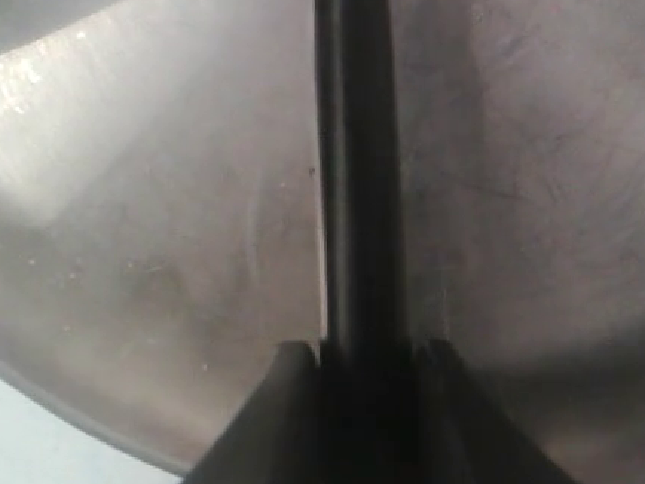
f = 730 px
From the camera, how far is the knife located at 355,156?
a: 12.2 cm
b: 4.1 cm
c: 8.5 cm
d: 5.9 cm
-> a: 12.2 cm
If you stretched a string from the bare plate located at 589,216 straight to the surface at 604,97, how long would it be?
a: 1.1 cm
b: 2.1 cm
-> b: 2.1 cm
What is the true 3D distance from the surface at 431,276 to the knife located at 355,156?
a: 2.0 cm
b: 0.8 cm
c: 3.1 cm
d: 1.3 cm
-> c: 3.1 cm
